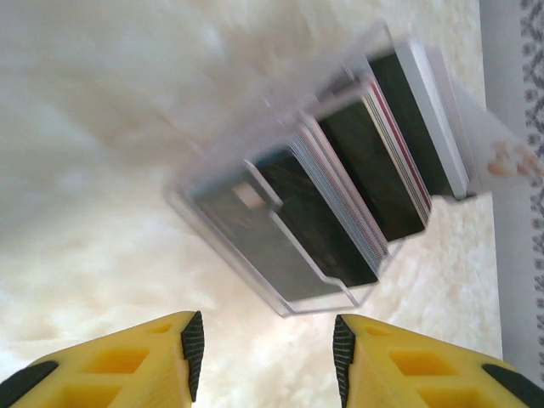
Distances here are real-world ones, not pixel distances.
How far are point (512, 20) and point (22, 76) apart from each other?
0.572 m

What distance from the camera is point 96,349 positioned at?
68 mm

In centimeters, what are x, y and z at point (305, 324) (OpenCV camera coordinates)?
(2.5, 7.5, 21.3)

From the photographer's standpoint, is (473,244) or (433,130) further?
(473,244)

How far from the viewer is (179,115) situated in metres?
0.157

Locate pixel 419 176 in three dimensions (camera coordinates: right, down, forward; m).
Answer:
(0.076, -0.015, 0.166)

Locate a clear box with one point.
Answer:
[254,254]

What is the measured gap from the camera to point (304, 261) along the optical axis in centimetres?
15.8

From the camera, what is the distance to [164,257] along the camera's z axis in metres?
0.152

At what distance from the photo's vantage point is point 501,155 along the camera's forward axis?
15.9 centimetres

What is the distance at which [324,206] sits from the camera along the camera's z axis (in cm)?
13.7

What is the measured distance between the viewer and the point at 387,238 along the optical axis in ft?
0.569

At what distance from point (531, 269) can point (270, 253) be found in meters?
0.500

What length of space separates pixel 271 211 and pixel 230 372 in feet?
0.309

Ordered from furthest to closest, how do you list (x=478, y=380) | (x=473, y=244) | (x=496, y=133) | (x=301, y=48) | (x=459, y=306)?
(x=473, y=244) > (x=459, y=306) > (x=301, y=48) > (x=496, y=133) > (x=478, y=380)

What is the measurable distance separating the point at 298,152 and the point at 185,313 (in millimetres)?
70

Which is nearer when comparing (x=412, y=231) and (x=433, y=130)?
(x=433, y=130)

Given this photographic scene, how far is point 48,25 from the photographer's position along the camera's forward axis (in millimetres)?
122
